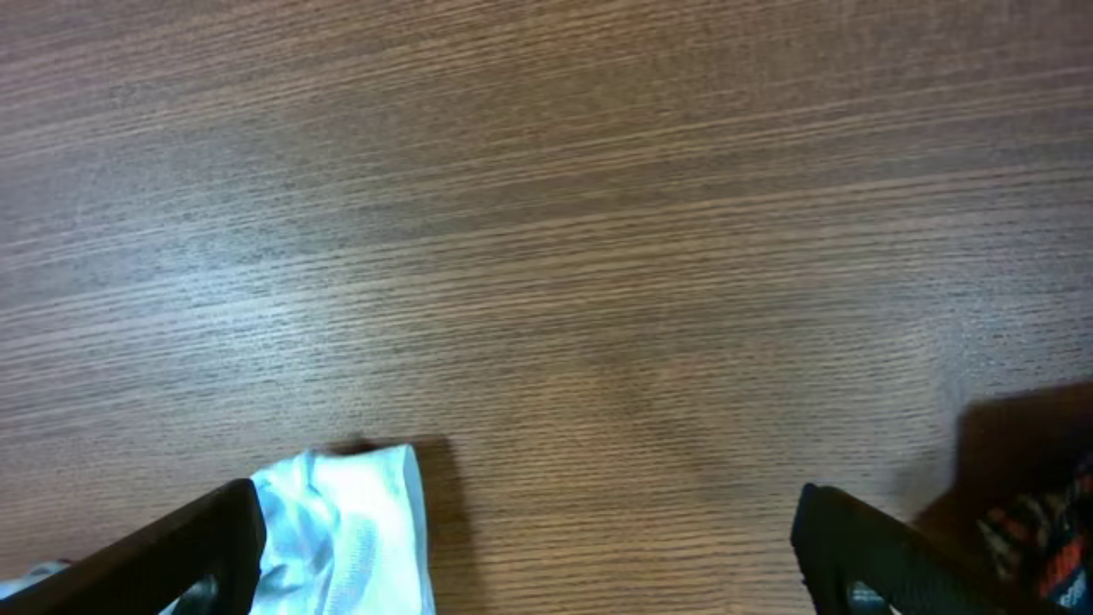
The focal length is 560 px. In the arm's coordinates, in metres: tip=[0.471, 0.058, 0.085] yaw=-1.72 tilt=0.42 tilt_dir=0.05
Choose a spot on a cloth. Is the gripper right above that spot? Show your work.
Cloth: pixel (1034, 530)
Where the gripper would land: (566, 404)
Offset right in the image ≈ 0.135 m
Offset up in the image ≈ -0.030 m
Image right, in the arm's axes = (cos(yaw), sin(yaw)) = (cos(-1.72), sin(-1.72)) = (-0.149, -0.989)
Image up, in the arm's axes = (-sin(yaw), cos(yaw)) = (0.989, -0.149)
Move = offset right * image right + offset up * image up = 0.135 * (-0.149, -0.989) + (-0.030) * (0.989, -0.149) = (-0.050, -0.129) m
New position = tip + move = (0.471, 0.058) + (-0.050, -0.129) = (0.421, -0.071) m
Distance to move = sqrt((-0.050)^2 + (-0.129)^2) = 0.138 m
Lined up (within 0.02 m)? 0.138 >= 0.02, so no
